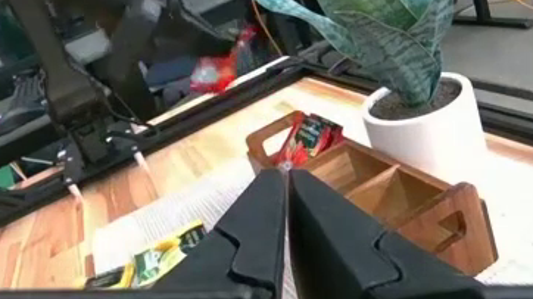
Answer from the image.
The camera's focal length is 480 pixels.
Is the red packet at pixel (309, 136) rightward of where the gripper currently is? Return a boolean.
True
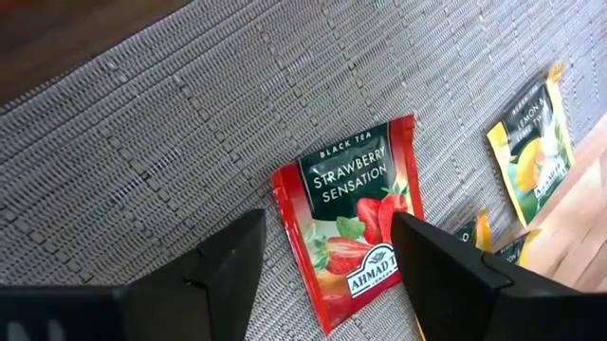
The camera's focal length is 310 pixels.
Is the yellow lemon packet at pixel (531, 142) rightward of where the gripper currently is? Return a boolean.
True
